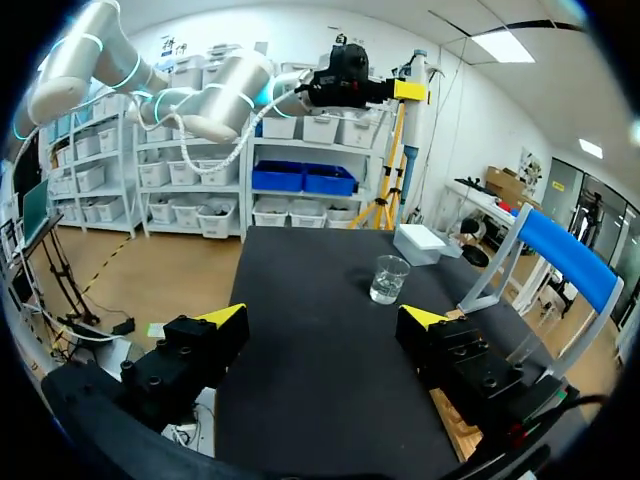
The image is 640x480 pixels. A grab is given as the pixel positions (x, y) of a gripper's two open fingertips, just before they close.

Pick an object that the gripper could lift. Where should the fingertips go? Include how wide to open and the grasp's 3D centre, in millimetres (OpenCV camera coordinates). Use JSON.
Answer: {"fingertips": [[368, 269], [409, 284]], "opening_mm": 88, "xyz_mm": [126, 84, 394]}

